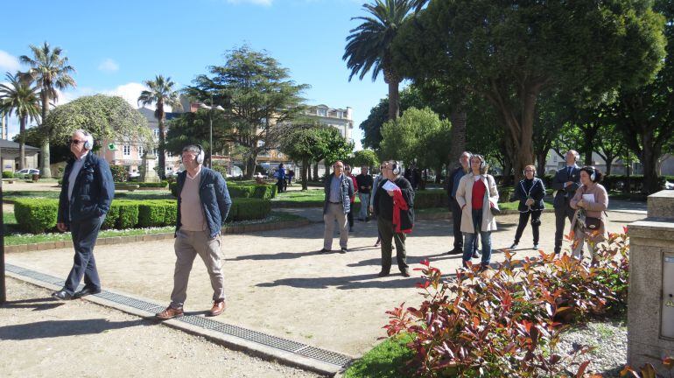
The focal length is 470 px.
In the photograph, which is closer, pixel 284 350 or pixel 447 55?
pixel 284 350

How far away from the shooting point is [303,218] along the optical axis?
1448 centimetres

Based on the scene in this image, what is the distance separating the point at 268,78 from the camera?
44.0 metres

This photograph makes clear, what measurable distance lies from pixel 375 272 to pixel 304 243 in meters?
3.35

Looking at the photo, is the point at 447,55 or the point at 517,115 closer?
the point at 447,55

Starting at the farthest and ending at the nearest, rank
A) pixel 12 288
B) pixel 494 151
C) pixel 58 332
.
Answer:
1. pixel 494 151
2. pixel 12 288
3. pixel 58 332

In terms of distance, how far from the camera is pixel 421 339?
3.19 m

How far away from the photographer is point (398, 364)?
11.6 feet

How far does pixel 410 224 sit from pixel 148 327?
3725mm

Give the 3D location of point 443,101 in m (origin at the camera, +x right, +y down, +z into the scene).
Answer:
(4.41, -3.65, 19.61)

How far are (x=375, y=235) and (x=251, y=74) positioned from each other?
3479 centimetres

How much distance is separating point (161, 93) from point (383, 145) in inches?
1321

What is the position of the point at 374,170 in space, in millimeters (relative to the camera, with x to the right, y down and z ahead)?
(4287, -2169, 54531)

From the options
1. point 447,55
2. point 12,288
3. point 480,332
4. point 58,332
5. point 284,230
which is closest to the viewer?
point 480,332

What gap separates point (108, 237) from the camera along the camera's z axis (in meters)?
9.88

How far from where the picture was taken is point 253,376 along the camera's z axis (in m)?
3.68

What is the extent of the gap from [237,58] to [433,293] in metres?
40.5

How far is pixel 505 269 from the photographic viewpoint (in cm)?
406

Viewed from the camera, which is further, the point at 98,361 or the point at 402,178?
the point at 402,178

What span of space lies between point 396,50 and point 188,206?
14.3 m

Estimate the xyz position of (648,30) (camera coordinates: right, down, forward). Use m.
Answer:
(9.57, -4.88, 14.55)

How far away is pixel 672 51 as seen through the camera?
25.0 meters

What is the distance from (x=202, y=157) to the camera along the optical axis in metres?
5.09
